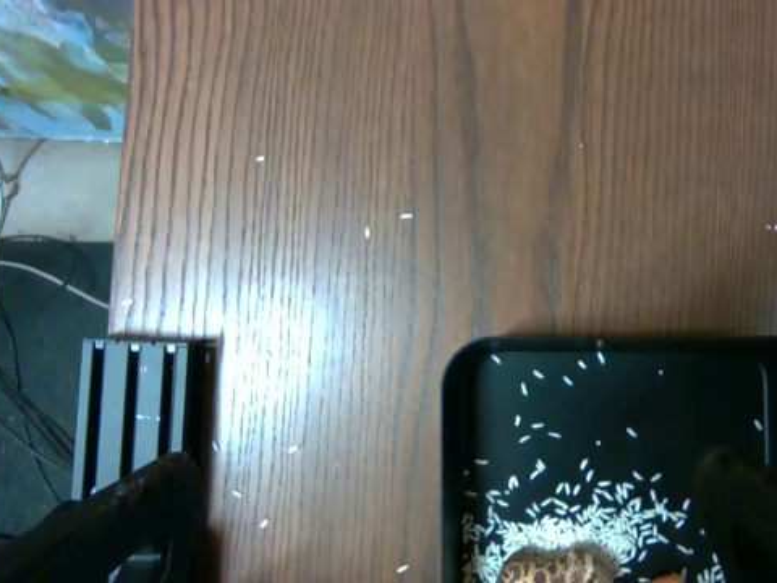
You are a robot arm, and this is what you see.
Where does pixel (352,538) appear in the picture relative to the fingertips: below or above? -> In the picture, pixel (352,538) is below the fingertips.
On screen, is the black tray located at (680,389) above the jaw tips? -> Yes.
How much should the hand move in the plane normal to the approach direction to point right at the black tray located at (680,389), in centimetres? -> You'd move 12.7 centimeters to the right and 10.1 centimeters down.
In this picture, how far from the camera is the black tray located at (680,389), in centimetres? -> 28.6 centimeters or so.
